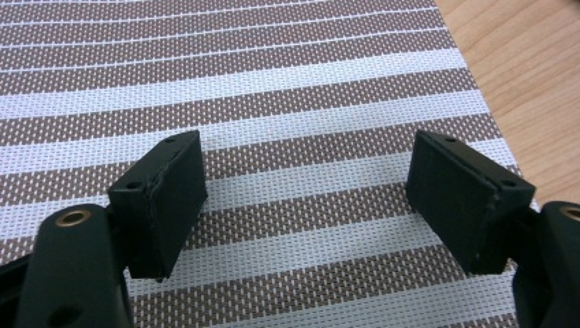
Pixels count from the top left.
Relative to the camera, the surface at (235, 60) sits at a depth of 13.0cm.
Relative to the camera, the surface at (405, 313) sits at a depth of 9.3cm.
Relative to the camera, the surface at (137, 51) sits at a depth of 12.4cm.
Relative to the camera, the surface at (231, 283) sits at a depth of 9.4cm.
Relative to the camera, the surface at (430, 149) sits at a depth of 8.5cm.
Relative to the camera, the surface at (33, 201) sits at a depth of 9.5cm.
